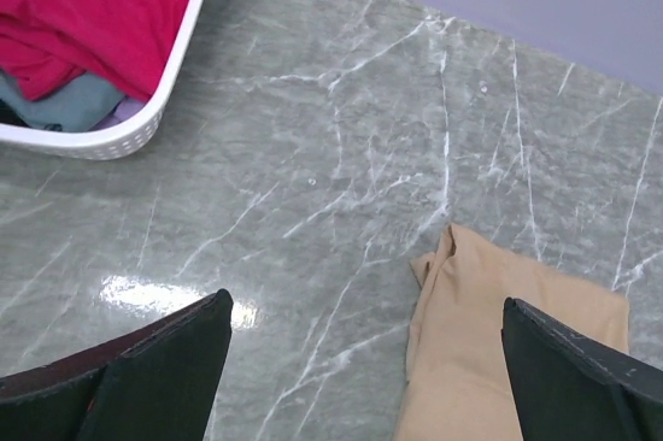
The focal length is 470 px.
Question: Is the gripper currently to the right of the white basket @ [127, 137], so that it must move left?
Answer: yes

Question: Quick check: fingertips to the white basket @ [127, 137], along the approach axis, how far? A rough figure will do. Say it as you would aloud.
Answer: twenty-four centimetres

Question: What's the straight-line gap from fingertip to the tan cloth @ [459, 424]? A rough figure will do. Say it as you would aloud.
Answer: thirty-three centimetres

